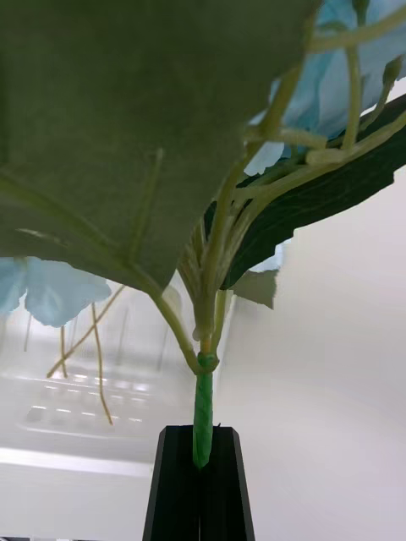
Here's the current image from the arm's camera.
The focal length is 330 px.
### Not the pixel distance, the real one: how far is point 41,357 from point 358,405? Give it in centimeters. No need to be exact.
42

### What's the range from the camera to point 110,389? Give it in centimeters. No need to be exact.
40

### Please identify which of point 41,357 and point 358,405 is nearest the camera.
point 41,357

### Distance from point 170,411 to point 110,389? Give it in centimeters. No need to be exact.
8

### Between point 134,522 and point 384,408, how far is it? Give it in centimeters. No need to be exact.
38

### Give me the range from the camera to point 170,411. Give it in centimeters. No need to be exact.
41

